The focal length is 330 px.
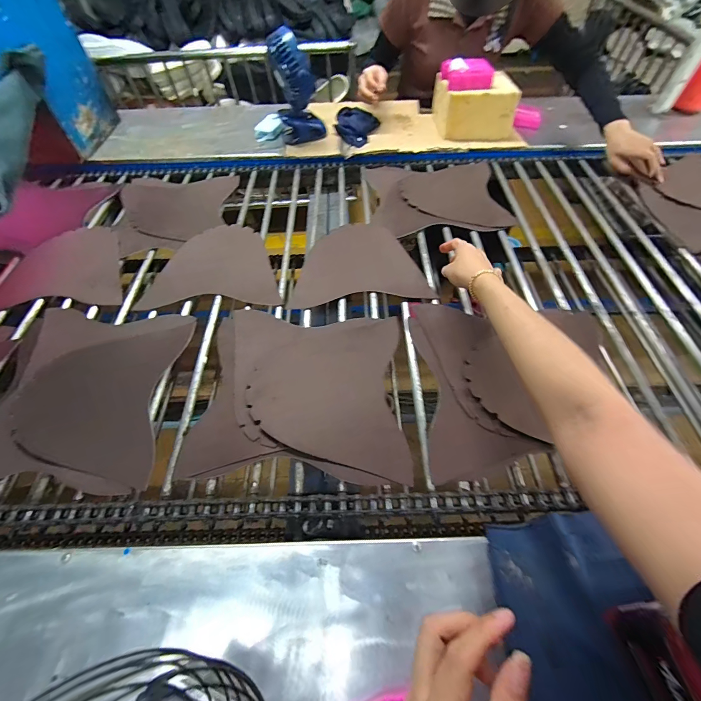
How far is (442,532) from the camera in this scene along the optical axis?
2.183 feet

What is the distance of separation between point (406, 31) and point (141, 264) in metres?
0.952

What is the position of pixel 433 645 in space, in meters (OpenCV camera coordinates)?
(0.052, 0.186, 0.211)

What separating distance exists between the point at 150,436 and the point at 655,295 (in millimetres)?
884

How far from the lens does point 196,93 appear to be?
1289 millimetres

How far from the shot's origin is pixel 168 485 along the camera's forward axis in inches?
17.34

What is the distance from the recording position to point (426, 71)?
97.4cm

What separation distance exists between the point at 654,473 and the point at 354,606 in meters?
0.303

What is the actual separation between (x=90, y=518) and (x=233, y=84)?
150.6cm

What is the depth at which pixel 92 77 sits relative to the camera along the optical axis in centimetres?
90.4

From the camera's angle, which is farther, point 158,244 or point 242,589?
point 158,244

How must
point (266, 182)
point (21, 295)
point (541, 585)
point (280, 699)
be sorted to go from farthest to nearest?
point (266, 182)
point (21, 295)
point (541, 585)
point (280, 699)

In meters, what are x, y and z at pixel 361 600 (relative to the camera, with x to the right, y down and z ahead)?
(0.012, 0.265, 0.355)

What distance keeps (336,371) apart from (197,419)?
0.218m

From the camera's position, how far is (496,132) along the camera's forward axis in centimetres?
87.0

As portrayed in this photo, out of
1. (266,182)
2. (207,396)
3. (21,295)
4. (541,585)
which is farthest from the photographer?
(266,182)

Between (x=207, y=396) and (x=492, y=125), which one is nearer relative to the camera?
(x=207, y=396)

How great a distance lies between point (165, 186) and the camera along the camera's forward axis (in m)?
0.831

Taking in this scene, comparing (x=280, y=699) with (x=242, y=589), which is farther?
(x=242, y=589)

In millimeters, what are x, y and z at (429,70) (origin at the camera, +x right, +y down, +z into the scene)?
(229, -806, 964)

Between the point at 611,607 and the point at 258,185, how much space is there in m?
0.974

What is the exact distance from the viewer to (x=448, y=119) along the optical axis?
0.854 metres

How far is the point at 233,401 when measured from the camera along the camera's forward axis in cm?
49.8
